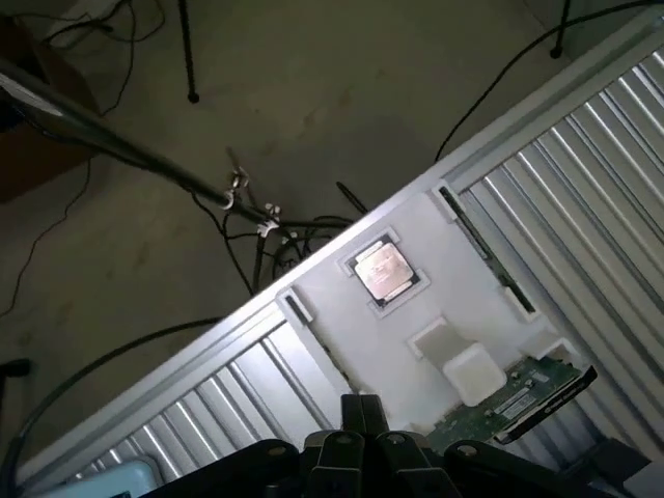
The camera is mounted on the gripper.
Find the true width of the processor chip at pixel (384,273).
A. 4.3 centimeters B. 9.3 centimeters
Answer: A.
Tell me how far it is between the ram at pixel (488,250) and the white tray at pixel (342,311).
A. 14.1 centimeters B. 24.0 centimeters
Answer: A.
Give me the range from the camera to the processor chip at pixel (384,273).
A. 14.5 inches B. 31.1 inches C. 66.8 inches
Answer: A.
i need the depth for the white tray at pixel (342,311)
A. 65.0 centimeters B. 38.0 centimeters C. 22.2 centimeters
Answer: B.
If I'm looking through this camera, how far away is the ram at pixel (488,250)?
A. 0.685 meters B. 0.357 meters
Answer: B.
